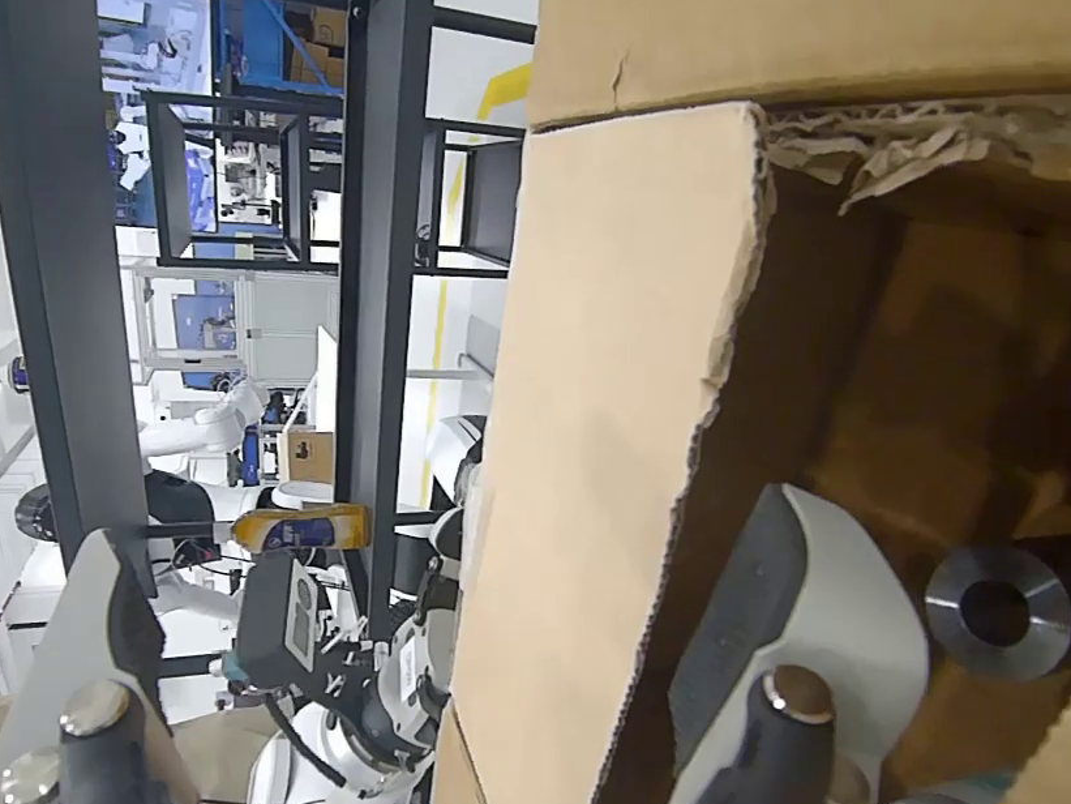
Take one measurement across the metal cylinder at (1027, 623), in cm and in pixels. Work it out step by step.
Physical size ≈ 3.4 cm
Edge pixels: (1018, 541), (1034, 678)
Size in the image = sqrt((1034 - 1018)^2 + (678 - 541)^2) = 138 px
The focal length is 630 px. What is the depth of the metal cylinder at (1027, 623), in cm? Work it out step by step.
Depth = focal length * physical size / size in the image = 630 * 3.4 / 138 = 15.5 cm
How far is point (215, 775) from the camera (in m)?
0.823
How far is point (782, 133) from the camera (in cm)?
10.2
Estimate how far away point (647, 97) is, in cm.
12.6
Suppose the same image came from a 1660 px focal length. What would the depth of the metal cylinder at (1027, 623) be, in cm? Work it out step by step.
Depth = focal length * physical size / size in the image = 1660 * 3.4 / 138 = 40.9 cm
